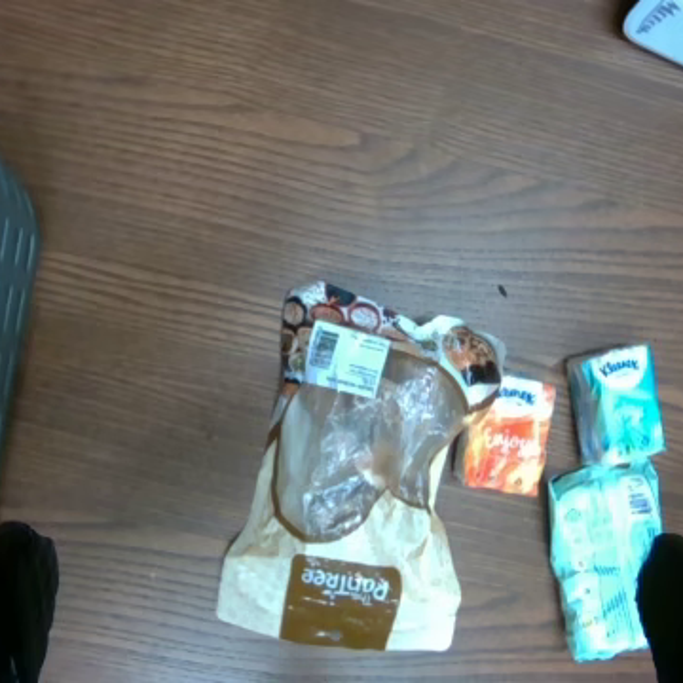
- grip width for the white printed label at (x=346, y=357): 47 mm.
- the white printed label at (x=346, y=357)–the tan bag at (x=336, y=572) distance: 131 mm.
